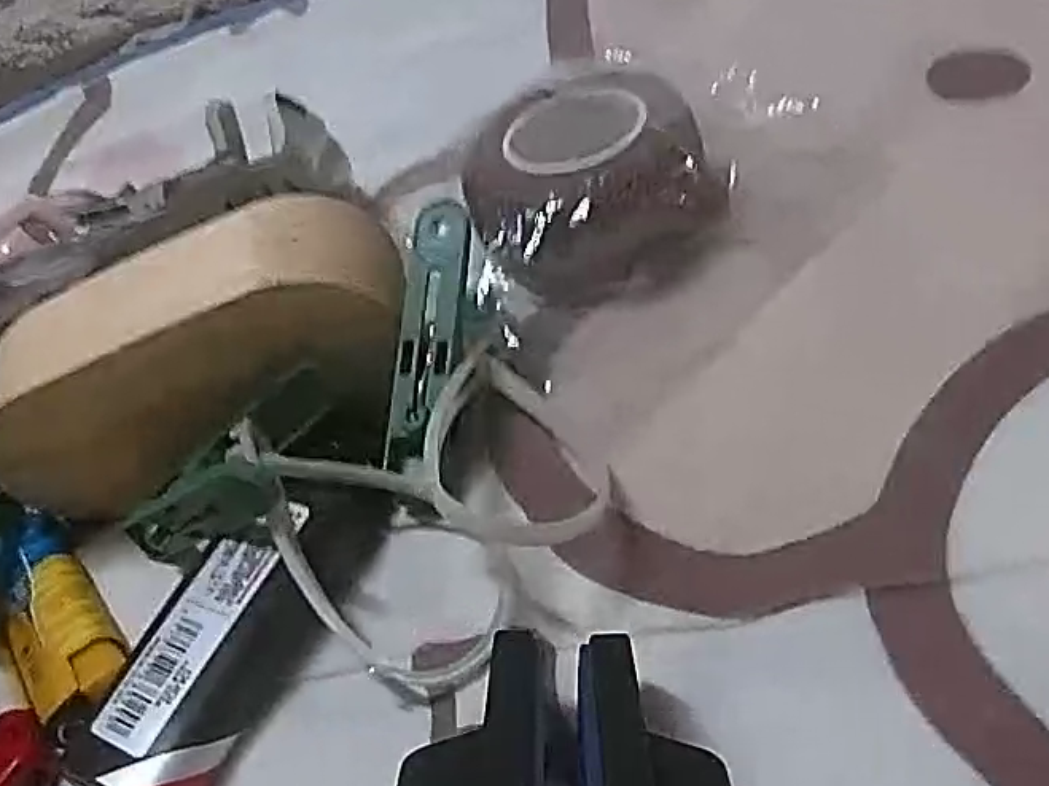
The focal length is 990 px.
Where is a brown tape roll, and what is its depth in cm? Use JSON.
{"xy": [592, 190], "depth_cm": 17.1}
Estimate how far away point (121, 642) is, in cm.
15.3
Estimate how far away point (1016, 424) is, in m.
0.13
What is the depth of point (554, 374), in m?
0.17
